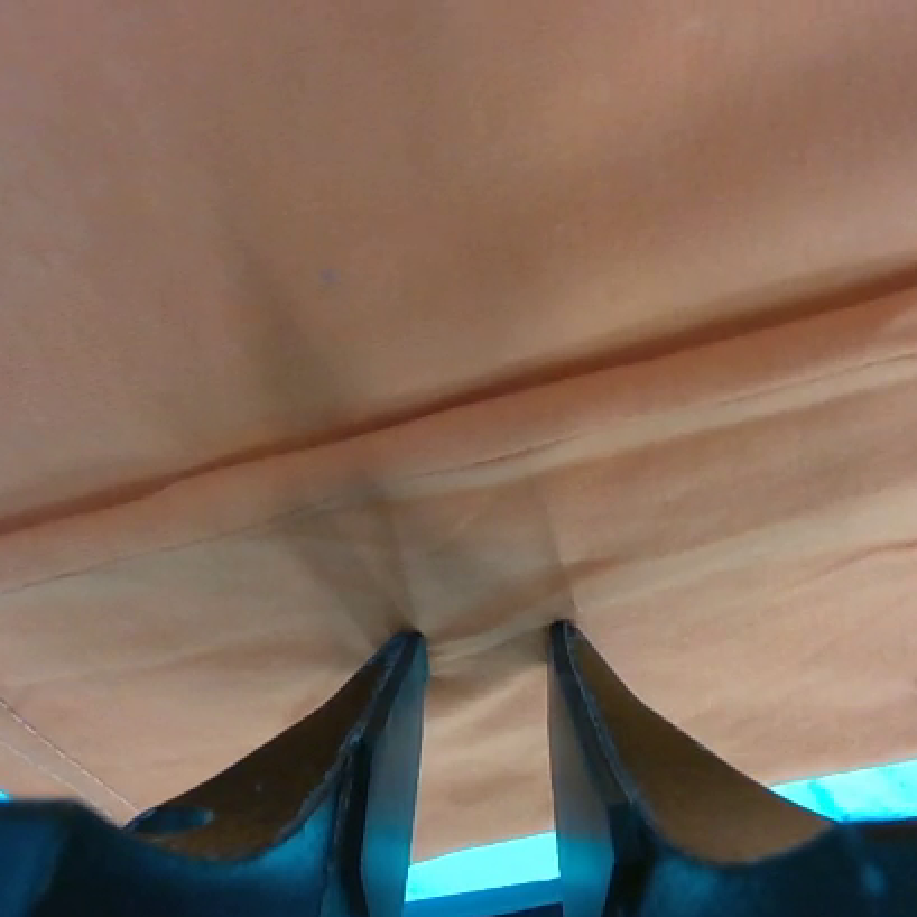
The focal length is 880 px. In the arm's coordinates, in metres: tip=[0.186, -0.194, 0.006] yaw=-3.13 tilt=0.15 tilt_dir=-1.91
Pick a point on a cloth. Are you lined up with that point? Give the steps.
Cloth: pixel (218, 341)
Where the gripper would land: (477, 641)
Error right in the image ≈ -0.031 m
Error up in the image ≈ 0.060 m
Image right, in the arm's axes = (cos(yaw), sin(yaw)) = (cos(-3.13), sin(-3.13)) = (-1.000, -0.012)
Image up, in the arm's axes = (-sin(yaw), cos(yaw)) = (0.012, -1.000)
Move = error right * image right + error up * image up = -0.031 * (-1.000, -0.012) + 0.060 * (0.012, -1.000) = (0.032, -0.060) m
Target = tip + move = (0.186, -0.194) + (0.032, -0.060) = (0.218, -0.254) m
Distance to move = sqrt(0.032^2 + (-0.060)^2) = 0.068 m
Lined up (within 0.02 m)? 0.068 >= 0.02, so no
